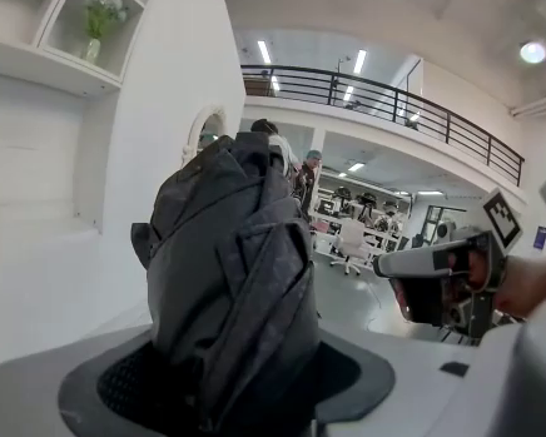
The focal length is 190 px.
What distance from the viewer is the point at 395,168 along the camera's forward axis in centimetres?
453.9

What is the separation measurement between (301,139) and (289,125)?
1.868ft

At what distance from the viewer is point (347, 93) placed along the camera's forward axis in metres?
3.582

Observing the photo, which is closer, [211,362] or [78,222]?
[211,362]

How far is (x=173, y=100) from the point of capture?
0.944 m

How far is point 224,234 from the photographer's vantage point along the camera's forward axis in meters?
0.076

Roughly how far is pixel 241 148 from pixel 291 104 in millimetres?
4112

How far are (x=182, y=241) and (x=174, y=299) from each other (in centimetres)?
2.6

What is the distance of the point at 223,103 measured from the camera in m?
1.583

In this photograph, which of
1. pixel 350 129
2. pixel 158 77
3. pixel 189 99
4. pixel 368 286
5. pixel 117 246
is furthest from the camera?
pixel 350 129

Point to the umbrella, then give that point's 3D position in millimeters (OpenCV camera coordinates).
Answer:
(236, 279), at (-14, 24, 71)

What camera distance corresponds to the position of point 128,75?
0.417 meters

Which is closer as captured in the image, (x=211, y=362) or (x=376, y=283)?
(x=211, y=362)

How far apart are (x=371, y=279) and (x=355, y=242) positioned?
805 mm

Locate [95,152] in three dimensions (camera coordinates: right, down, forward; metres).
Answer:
(-0.595, -0.245, 0.452)

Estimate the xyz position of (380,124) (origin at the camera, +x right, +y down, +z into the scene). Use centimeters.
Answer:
(210.4, -176.8, 334.6)

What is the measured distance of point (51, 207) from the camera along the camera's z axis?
40.2 centimetres

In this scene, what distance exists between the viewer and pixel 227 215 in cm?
7.9
